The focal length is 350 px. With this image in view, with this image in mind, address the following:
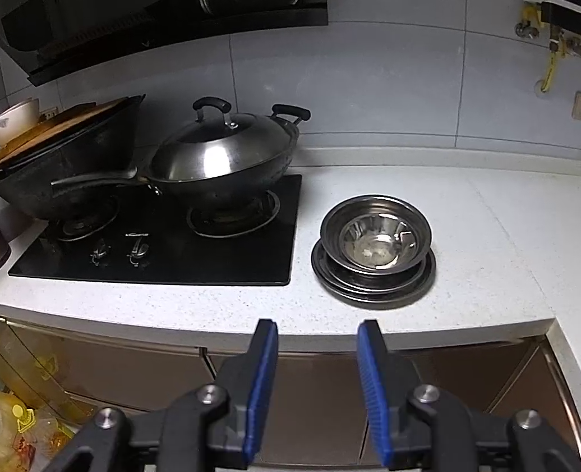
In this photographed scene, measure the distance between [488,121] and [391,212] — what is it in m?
0.486

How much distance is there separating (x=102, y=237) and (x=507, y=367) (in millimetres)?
867

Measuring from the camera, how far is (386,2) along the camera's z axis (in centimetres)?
63.9

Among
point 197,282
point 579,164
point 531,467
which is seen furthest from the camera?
point 579,164

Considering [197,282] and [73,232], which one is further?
[73,232]

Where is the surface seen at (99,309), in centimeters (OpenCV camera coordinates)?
(-33.1, 12.4, 52.0)

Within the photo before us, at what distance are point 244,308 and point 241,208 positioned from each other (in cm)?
23.6

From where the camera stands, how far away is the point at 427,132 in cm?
81.5

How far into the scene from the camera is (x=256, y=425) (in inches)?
3.05

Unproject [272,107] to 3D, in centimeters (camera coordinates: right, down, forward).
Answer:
(-4.4, -29.4, 75.3)

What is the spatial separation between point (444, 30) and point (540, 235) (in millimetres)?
523

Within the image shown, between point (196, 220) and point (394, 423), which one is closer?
point (394, 423)

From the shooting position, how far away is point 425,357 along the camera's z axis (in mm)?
477

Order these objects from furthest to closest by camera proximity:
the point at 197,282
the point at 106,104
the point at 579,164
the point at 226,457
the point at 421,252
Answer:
the point at 579,164 → the point at 106,104 → the point at 197,282 → the point at 421,252 → the point at 226,457

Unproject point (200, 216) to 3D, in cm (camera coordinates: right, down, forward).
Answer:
(-18.8, -4.1, 70.2)

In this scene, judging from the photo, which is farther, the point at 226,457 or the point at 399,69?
the point at 399,69

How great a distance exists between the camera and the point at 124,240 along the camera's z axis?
67.9 centimetres

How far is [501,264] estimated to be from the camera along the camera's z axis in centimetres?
52.1

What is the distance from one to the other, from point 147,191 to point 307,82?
0.495m

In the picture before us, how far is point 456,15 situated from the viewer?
2.056 ft

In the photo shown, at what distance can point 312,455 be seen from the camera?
0.812 m

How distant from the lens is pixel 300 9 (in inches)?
24.08

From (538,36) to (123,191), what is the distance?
115.2cm
